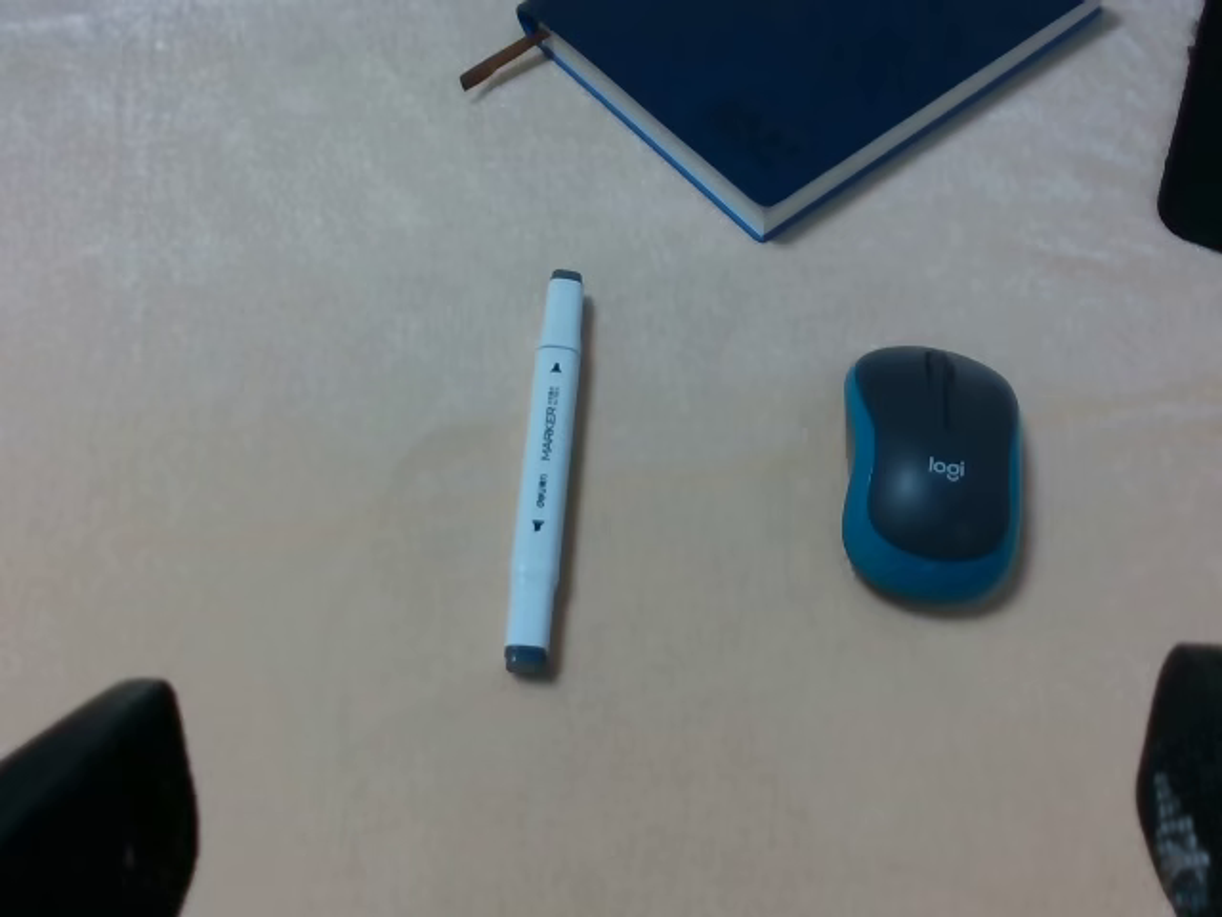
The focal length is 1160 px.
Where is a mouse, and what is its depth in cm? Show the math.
Pixel: (930, 524)
Edge pixels: (851, 473), (1023, 476)
Apparent size = √((1023 - 851)² + (476 - 473)²) = 172 px
Real size ≈ 5.3 cm
Distance from the camera = focal length × real size / apparent size = 1160 × 5.3 / 172 = 35.7 cm
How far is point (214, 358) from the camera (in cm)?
41.1
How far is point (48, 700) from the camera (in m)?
0.346
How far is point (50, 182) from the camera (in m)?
0.452
